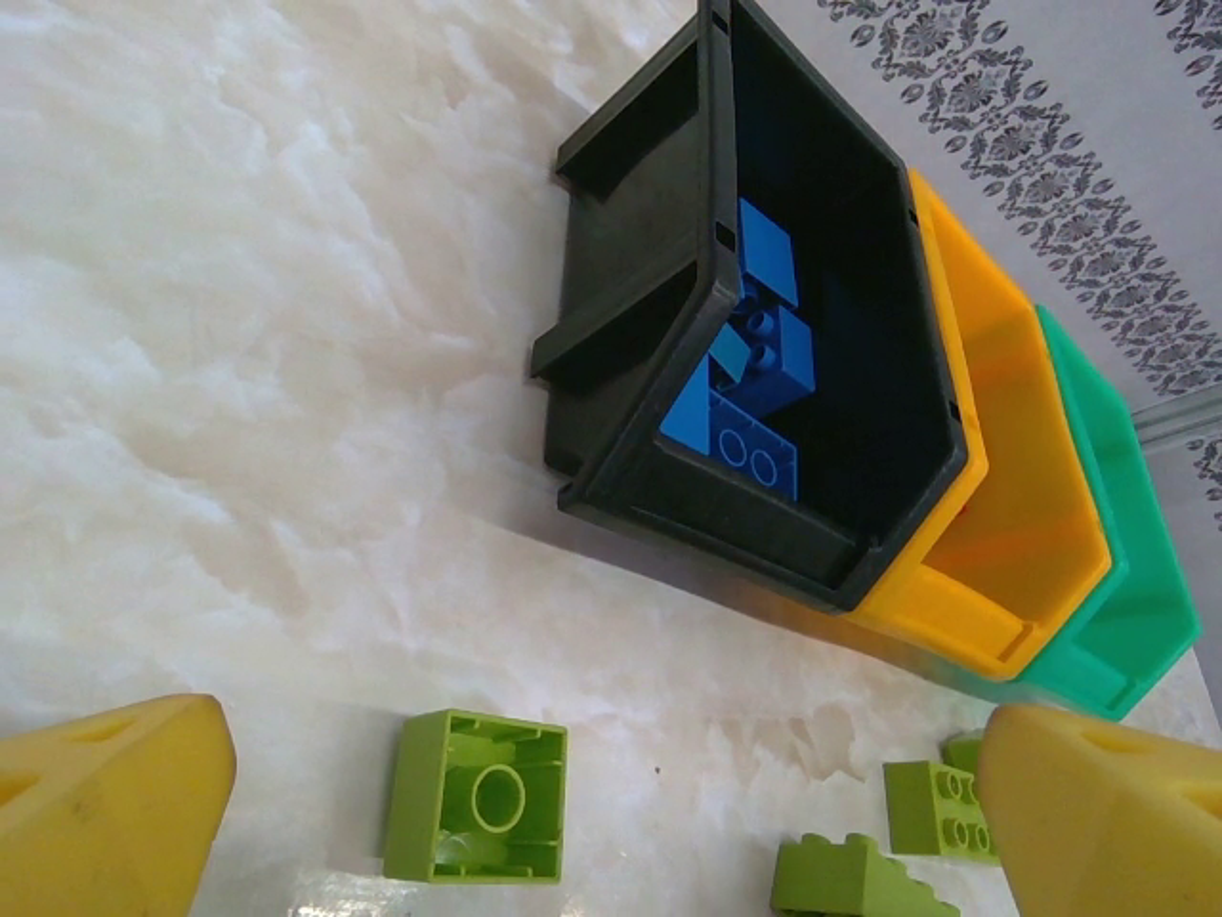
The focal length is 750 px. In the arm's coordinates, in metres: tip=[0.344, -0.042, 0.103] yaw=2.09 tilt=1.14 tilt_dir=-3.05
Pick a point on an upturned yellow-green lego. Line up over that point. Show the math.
Upturned yellow-green lego: pixel (478, 797)
Where the gripper would land: (308, 792)
Error right in the image ≈ 0.031 m
Error up in the image ≈ 0.001 m
Image right, in the arm's axes = (cos(yaw), sin(yaw)) = (cos(2.09), sin(2.09)) = (-0.496, 0.868)
Image up, in the arm's axes = (-sin(yaw), cos(yaw)) = (-0.868, -0.496)
Move = error right × image right + error up × image up = 0.031 × (-0.496, 0.868) + 0.001 × (-0.868, -0.496) = (-0.016, 0.026) m
Goal = tip + move = (0.344, -0.042) + (-0.016, 0.026) = (0.328, -0.016) m
Distance to move = √((-0.016)² + 0.026²) = 0.031 m
Lined up before the move (within 0.02 m)? 0.031 ≥ 0.02, so no
